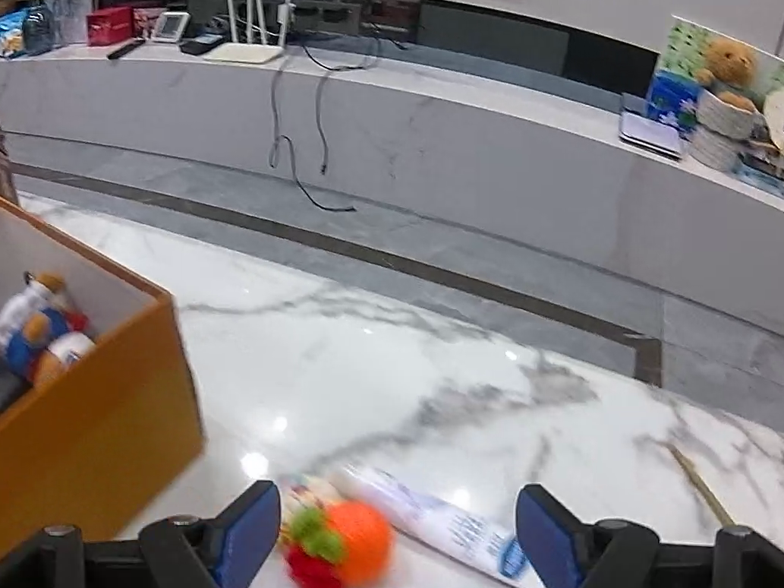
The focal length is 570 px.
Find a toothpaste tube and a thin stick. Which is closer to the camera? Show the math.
Toothpaste tube: pixel (456, 528), depth: about 29.0 cm
Thin stick: pixel (703, 490), depth: about 33.2 cm
Comparison: 29.0 < 33.2
Closer: toothpaste tube
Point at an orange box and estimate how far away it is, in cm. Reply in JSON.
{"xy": [92, 425], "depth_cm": 22.9}
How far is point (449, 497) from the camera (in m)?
0.32
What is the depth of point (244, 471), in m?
0.32
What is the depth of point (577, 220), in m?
1.21
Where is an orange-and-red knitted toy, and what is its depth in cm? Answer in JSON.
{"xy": [346, 551], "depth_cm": 25.1}
